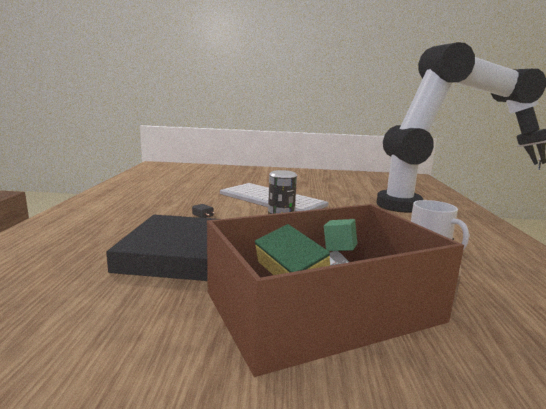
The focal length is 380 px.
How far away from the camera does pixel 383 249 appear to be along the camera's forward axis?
0.660 meters

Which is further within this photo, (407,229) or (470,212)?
(470,212)

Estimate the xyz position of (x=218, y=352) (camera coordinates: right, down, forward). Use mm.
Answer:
(-66, 181, 469)

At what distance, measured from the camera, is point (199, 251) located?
65.6cm

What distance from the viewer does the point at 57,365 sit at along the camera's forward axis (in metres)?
0.438

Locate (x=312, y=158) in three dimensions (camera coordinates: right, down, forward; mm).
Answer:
(162, -190, 1588)

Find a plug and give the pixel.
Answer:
[203,210]

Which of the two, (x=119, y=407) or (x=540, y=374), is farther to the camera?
(x=540, y=374)

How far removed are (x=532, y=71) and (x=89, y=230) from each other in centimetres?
122.9

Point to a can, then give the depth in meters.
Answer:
(282, 191), 0.889 meters

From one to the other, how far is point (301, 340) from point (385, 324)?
12.5cm

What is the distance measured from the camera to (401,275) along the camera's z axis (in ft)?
1.587

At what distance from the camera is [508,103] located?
114.7 centimetres

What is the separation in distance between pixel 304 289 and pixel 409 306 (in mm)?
171

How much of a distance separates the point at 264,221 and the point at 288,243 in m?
0.106

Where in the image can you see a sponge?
(290, 251)

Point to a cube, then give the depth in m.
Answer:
(340, 235), 0.589 m

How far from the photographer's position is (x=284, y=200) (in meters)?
0.895

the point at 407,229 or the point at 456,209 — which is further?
the point at 456,209

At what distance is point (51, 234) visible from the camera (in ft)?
2.646

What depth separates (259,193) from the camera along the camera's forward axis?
1.127 metres
